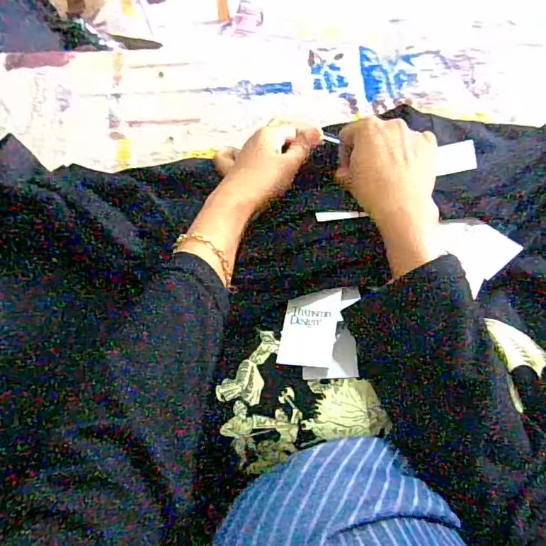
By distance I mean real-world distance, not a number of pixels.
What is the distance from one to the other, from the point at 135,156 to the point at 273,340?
25.5cm

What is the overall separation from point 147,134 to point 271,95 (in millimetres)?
138

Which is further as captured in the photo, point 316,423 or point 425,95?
point 425,95

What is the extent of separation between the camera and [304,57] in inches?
22.37

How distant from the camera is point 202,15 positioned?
1385 mm

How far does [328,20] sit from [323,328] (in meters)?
1.137

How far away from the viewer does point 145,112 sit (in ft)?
1.811

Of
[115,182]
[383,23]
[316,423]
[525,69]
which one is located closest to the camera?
[316,423]

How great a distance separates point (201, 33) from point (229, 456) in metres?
1.205

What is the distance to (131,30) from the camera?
1291 millimetres

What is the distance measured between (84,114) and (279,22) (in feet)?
2.923

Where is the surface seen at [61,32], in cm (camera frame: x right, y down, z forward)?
(-40.4, -45.9, 103.1)

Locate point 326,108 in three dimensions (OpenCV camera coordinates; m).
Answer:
(0.059, -0.172, 0.532)

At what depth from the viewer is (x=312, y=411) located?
0.371m

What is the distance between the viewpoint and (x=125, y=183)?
1.467 ft

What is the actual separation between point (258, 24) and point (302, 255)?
107.7 centimetres

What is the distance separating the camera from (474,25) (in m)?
1.222

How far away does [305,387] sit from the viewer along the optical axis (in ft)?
1.242

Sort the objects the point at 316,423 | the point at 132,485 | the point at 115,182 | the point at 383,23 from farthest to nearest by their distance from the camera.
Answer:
the point at 383,23 > the point at 115,182 > the point at 316,423 > the point at 132,485

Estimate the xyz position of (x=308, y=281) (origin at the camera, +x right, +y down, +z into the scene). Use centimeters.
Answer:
(3.1, 0.9, 40.6)

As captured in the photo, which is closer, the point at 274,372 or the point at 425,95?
the point at 274,372

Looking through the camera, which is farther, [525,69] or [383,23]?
[383,23]

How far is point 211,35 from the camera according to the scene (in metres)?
1.299
